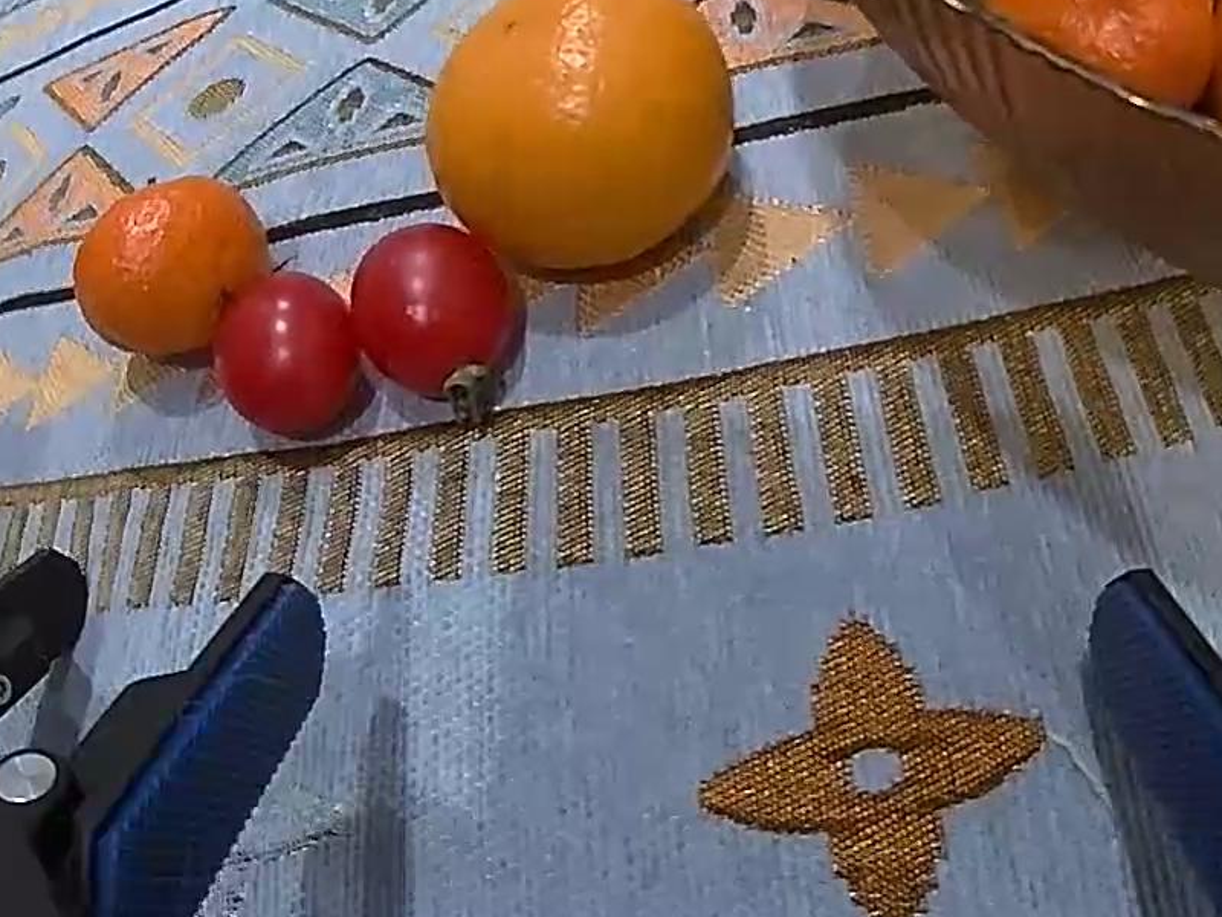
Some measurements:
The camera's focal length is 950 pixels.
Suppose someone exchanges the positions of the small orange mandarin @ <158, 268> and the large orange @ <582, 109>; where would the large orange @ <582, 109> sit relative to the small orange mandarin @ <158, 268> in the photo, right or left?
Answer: Left.
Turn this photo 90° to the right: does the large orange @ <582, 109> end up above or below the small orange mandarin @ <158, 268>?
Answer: Below.
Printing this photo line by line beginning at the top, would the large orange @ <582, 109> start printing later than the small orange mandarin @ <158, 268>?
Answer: No.
